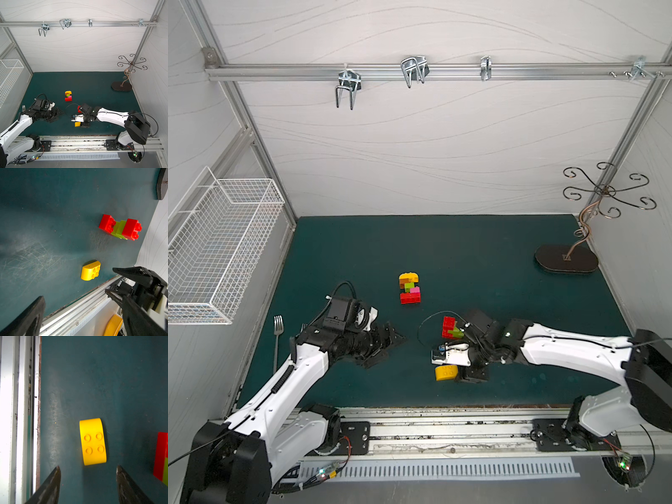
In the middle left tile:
Question: Would you mind estimating how wide the yellow round-topped brick at x=91, y=271 is, in centimetres? Number only.
Answer: 5.2

